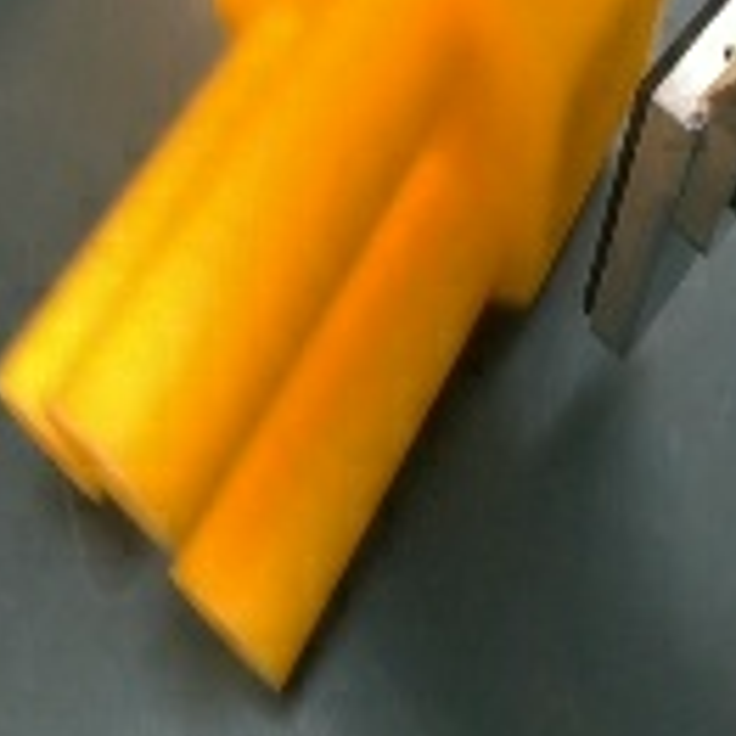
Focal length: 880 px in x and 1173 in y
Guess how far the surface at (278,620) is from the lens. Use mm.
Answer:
It's 115 millimeters away.
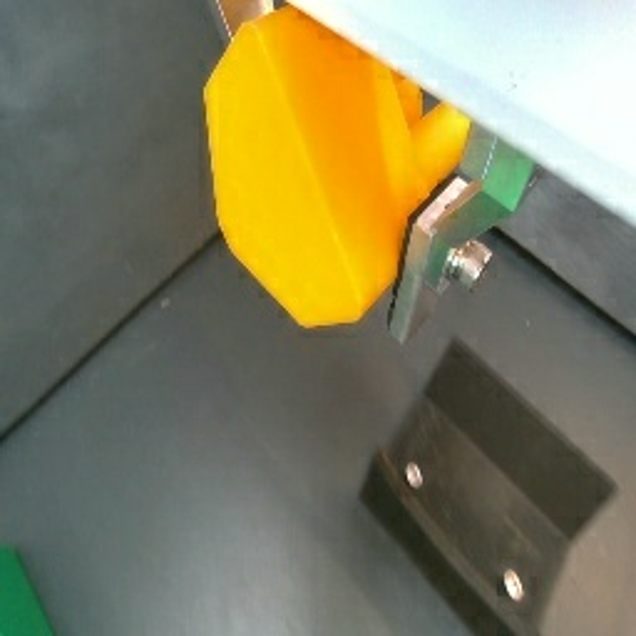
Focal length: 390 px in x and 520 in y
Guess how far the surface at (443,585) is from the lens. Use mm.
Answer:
It's 240 millimeters away.
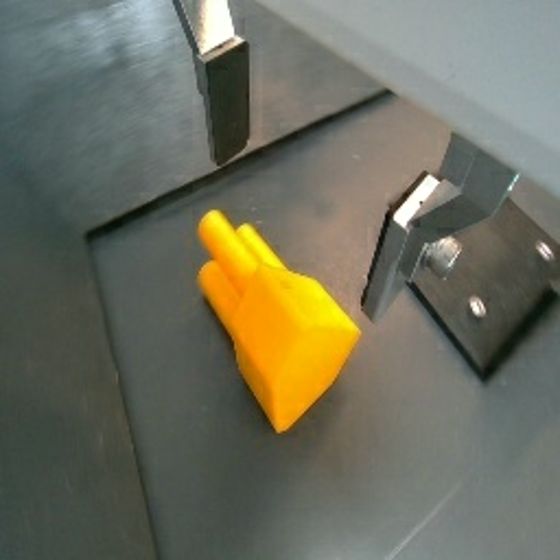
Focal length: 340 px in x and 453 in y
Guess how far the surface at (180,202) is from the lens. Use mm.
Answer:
It's 299 millimeters away.
